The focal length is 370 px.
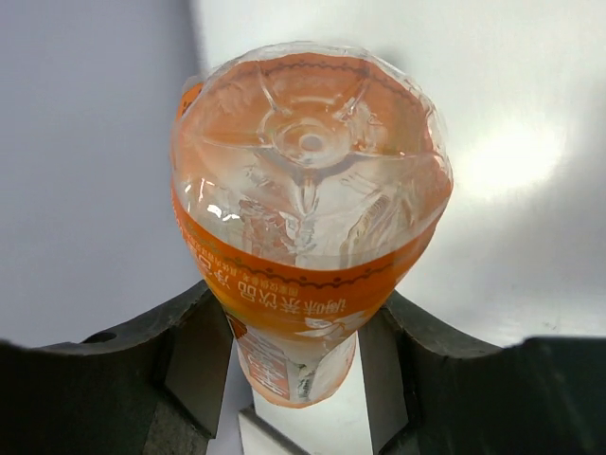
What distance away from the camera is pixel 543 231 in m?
0.241

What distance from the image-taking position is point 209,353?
3.66 inches

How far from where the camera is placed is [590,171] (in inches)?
8.55

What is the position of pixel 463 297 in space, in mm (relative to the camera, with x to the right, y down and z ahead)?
(119, 57, 290)

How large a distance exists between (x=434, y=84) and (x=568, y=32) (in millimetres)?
90

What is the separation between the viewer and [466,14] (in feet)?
0.859

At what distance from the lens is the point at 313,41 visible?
385mm

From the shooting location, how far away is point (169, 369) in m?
0.067

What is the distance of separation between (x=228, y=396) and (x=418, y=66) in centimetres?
28.0

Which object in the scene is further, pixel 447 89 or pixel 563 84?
pixel 447 89

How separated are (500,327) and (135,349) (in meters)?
0.271

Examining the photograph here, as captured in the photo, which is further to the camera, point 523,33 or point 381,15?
point 381,15

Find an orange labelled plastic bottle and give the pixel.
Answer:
[308, 190]

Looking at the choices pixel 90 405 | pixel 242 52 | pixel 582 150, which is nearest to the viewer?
pixel 90 405

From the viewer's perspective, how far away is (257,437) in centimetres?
57.4

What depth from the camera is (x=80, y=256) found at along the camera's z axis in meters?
0.495

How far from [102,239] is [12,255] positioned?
10.0 centimetres

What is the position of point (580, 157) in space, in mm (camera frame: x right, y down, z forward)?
(161, -40, 220)
